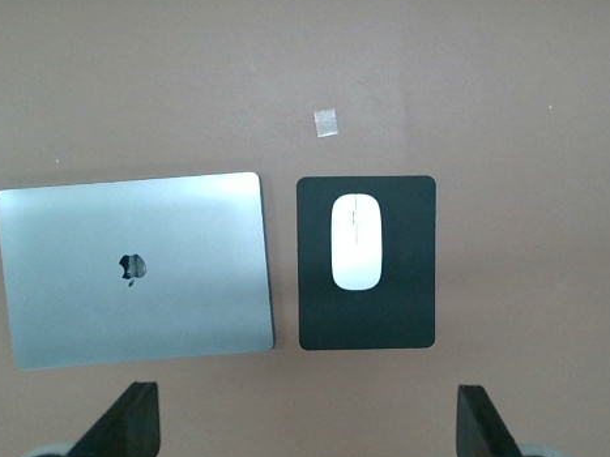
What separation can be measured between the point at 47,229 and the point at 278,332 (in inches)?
11.56

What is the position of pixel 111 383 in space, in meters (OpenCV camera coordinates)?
(-0.231, 0.185, 0.632)

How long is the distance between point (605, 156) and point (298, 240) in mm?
380

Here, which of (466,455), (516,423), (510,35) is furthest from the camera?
(516,423)

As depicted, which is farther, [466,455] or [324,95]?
[324,95]

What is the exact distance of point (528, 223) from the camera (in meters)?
0.59

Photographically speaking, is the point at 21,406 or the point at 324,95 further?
the point at 21,406

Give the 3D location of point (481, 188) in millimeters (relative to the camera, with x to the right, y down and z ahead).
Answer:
(209, -47, 586)

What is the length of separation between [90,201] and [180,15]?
0.24 meters

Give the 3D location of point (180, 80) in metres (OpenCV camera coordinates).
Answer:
(-0.143, -0.171, 0.588)

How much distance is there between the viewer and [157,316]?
2.001ft

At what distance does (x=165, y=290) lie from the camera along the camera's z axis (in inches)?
23.84

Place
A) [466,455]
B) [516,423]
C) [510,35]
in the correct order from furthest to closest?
1. [516,423]
2. [510,35]
3. [466,455]

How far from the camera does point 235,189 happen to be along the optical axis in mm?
589

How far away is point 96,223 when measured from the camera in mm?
601

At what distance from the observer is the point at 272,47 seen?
57.9 cm

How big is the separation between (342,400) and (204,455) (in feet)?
0.60

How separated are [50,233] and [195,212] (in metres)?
0.17

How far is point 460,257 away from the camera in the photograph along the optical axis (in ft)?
1.96

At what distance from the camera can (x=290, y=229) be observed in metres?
0.60

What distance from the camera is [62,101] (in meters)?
0.60

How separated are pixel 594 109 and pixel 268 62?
0.39m
